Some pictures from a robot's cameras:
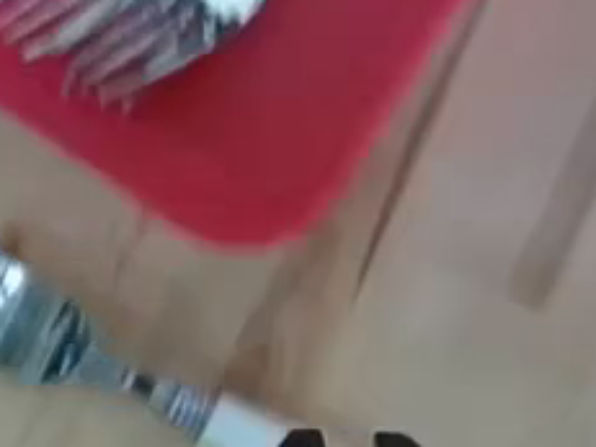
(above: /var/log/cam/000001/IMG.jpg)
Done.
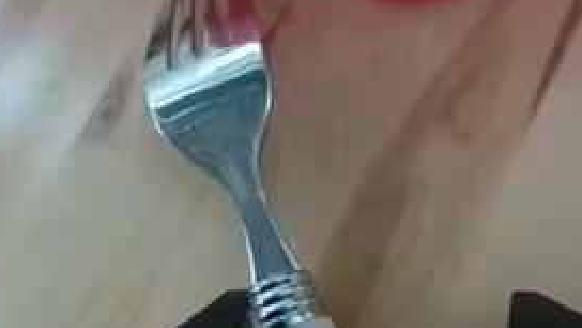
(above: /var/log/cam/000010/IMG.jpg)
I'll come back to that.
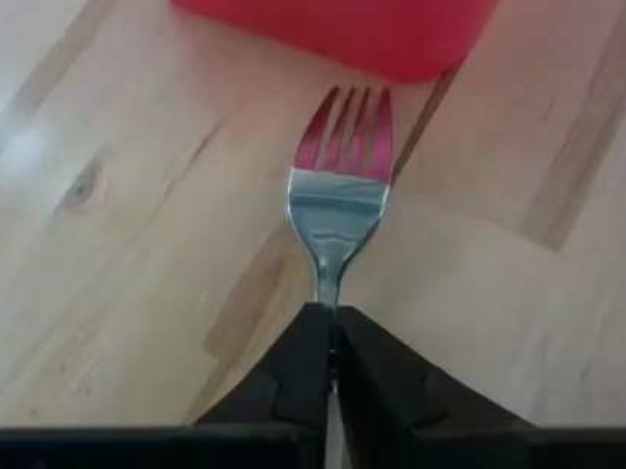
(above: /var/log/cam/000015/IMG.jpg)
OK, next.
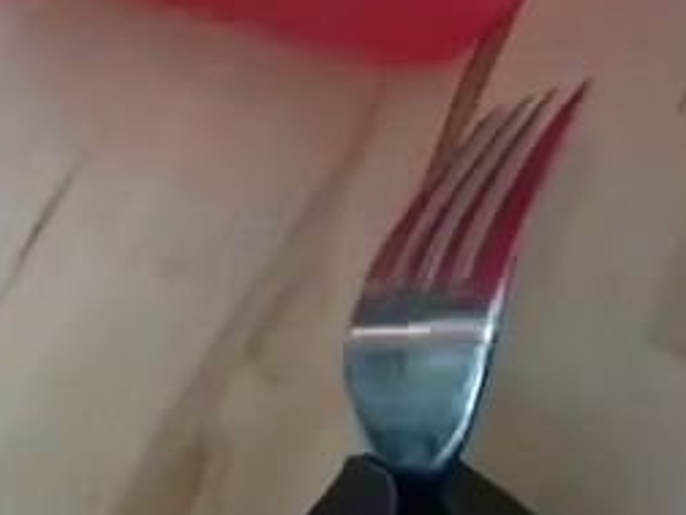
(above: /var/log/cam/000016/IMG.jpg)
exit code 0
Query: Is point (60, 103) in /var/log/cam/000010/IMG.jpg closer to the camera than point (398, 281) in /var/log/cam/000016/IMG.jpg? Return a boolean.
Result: false
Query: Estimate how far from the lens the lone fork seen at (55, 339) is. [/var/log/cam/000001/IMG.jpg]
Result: 20.5 centimeters
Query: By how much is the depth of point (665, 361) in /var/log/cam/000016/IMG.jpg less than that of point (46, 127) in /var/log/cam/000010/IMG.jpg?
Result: 4.7 centimeters
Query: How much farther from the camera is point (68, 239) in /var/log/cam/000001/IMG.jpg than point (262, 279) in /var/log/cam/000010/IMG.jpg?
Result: 8.5 centimeters
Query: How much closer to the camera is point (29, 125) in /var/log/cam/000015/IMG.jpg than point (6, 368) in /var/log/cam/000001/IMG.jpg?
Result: 5.3 centimeters
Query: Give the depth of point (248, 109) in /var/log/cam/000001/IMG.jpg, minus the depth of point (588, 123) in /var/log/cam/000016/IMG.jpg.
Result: 7.9 centimeters
